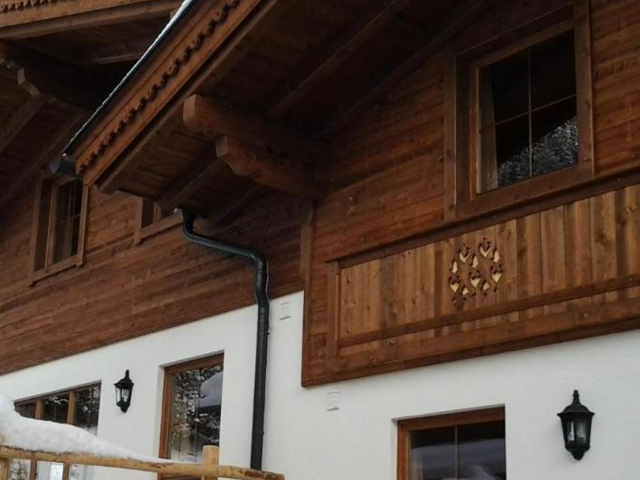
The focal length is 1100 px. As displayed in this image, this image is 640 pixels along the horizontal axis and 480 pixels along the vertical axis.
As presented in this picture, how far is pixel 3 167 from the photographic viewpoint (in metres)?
13.0

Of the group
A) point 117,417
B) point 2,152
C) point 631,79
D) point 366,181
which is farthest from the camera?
point 2,152

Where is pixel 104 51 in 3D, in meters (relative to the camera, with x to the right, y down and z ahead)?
(-2.18, -1.91, 11.12)

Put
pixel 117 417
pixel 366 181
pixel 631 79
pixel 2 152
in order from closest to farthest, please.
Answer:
pixel 631 79 < pixel 366 181 < pixel 117 417 < pixel 2 152

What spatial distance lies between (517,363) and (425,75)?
2414mm

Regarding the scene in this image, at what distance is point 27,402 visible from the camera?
484 inches

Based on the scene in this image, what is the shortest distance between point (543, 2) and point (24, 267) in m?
7.65

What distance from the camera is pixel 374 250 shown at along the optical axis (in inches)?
317

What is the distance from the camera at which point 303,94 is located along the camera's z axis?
28.0 ft

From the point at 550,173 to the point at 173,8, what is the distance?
381 cm

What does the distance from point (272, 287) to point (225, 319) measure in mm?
686

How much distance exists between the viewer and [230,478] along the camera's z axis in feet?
27.2

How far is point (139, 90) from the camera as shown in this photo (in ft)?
28.5

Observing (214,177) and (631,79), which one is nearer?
(631,79)

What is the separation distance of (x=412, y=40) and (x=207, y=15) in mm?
1526

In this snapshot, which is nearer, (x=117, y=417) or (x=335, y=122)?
(x=335, y=122)

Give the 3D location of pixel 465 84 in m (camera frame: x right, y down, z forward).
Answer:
(1.05, -1.12, 7.98)

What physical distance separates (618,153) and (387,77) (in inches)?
88.9

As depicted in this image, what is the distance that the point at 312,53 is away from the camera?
8282mm

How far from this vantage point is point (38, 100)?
11.7m

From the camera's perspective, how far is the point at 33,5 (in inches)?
405

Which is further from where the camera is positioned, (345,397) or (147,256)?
(147,256)

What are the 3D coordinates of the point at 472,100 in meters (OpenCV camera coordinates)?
(1.09, -0.99, 7.91)
